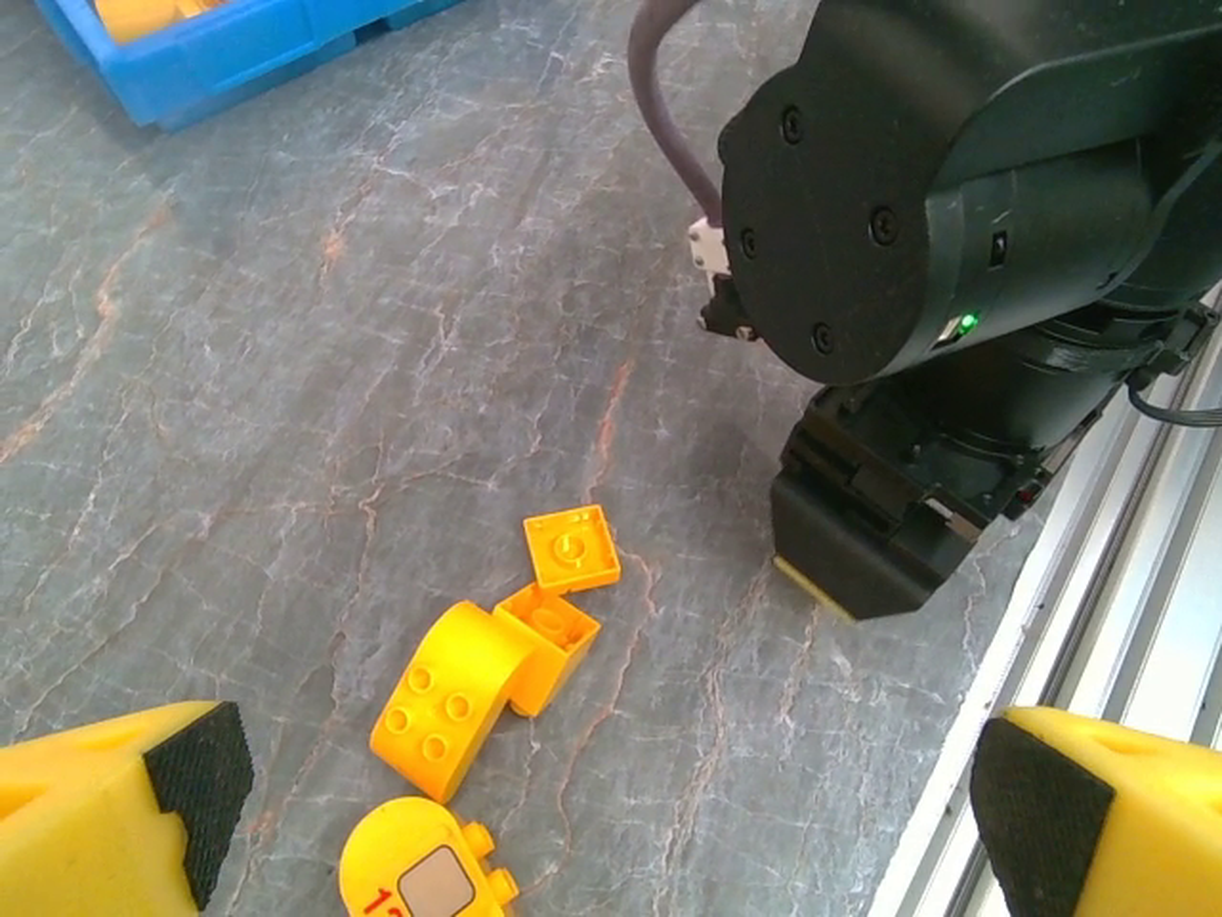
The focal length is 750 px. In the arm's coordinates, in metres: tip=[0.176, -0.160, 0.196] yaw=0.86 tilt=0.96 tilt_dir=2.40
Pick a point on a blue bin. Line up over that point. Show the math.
Blue bin: at (218, 58)
Spot straight below the gripper: (593, 826)
Error right in the image ~ -0.204 m
Error up in the image ~ 0.367 m
Image right, in the arm's axes = (cos(yaw), sin(yaw)) = (cos(0.86), sin(0.86)) = (0.652, 0.758)
Image up, in the arm's axes = (-sin(yaw), cos(yaw)) = (-0.758, 0.652)
Move = error right * image right + error up * image up = -0.204 * (0.652, 0.758) + 0.367 * (-0.758, 0.652) = (-0.411, 0.085) m
New position = tip + move = (0.176, -0.160) + (-0.411, 0.085) = (-0.235, -0.075) m
Length of the move = sqrt((-0.411)**2 + 0.085**2) = 0.420 m
Already lined up (within 0.02 m)? 0.420 >= 0.02, so no
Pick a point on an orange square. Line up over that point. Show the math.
Orange square: at (569, 545)
Spot straight below the gripper: (593, 826)
Error right in the image ~ -0.010 m
Error up in the image ~ 0.100 m
Image right, in the arm's axes = (cos(yaw), sin(yaw)) = (cos(0.86), sin(0.86)) = (0.652, 0.758)
Image up, in the arm's axes = (-sin(yaw), cos(yaw)) = (-0.758, 0.652)
Move = error right * image right + error up * image up = -0.010 * (0.652, 0.758) + 0.100 * (-0.758, 0.652) = (-0.082, 0.058) m
New position = tip + move = (0.176, -0.160) + (-0.082, 0.058) = (0.094, -0.102) m
Length of the move = sqrt((-0.082)**2 + 0.058**2) = 0.100 m
Already lined up (within 0.02 m)? 0.100 >= 0.02, so no
